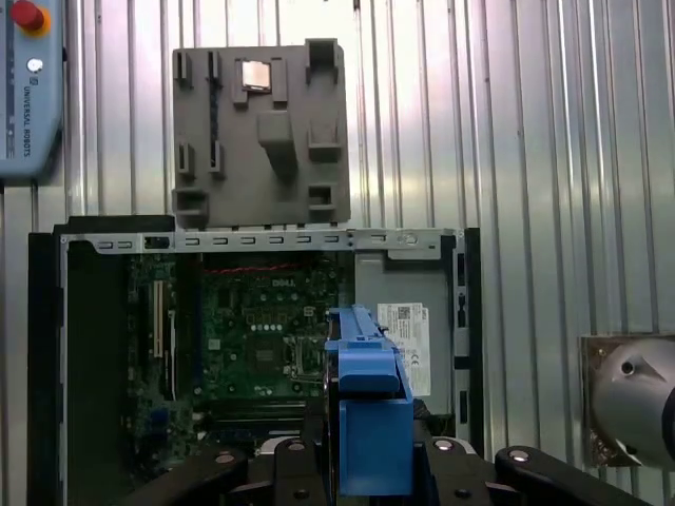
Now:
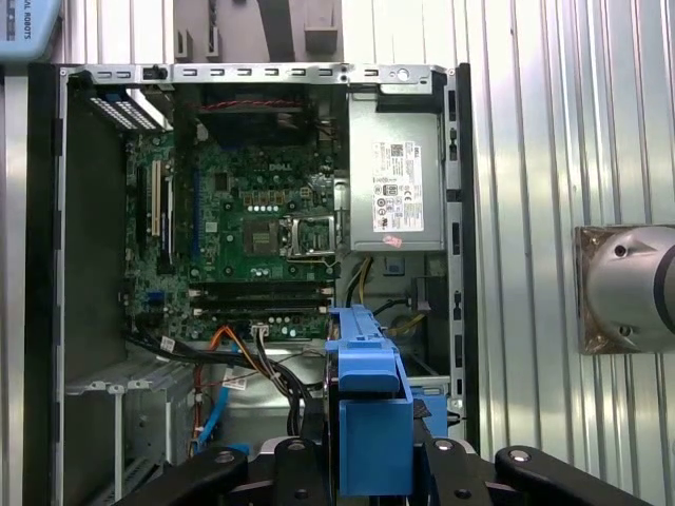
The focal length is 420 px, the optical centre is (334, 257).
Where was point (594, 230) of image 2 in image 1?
[600, 340]
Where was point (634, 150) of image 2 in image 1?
[641, 256]
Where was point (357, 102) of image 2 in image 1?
[363, 265]
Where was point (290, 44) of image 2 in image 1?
[293, 161]
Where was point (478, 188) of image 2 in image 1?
[483, 298]
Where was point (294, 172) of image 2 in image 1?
[298, 288]
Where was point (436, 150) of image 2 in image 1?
[444, 313]
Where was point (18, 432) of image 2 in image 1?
out of view
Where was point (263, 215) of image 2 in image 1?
[266, 333]
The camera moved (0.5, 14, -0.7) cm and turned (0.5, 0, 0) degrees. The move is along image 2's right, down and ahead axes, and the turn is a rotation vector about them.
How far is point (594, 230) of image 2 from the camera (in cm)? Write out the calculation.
Match in image 1: (600, 340)
Lens distortion: small
Without the rotation = (600, 340) rotated by (-0.5, 0, 0) degrees = (600, 344)
Parallax in y = 344 - 230 = 114 px
Pixels from centre = 344 - 257 = 87 px
Depth = (focal length * move down - pixels from centre * move ahead) / parallax = (420 * 14 - 87 * (-0.7)) / 114 = (5880 - (-60.9)) / 114 = 5940.9 / 114 = 52.1 cm
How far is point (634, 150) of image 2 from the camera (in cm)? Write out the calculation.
Match in image 1: (641, 256)
Lens distortion: small
Without the rotation = (641, 256) rotated by (-0.5, 0, 0) degrees = (641, 260)
Parallax in y = 260 - 150 = 110 px
Pixels from centre = 260 - 257 = 3 px
Depth = (focal length * move down - pixels from centre * move ahead) / parallax = (420 * 14 - 3 * (-0.7)) / 110 = (5880 - (-2.1)) / 110 = 5882.1 / 110 = 53.5 cm
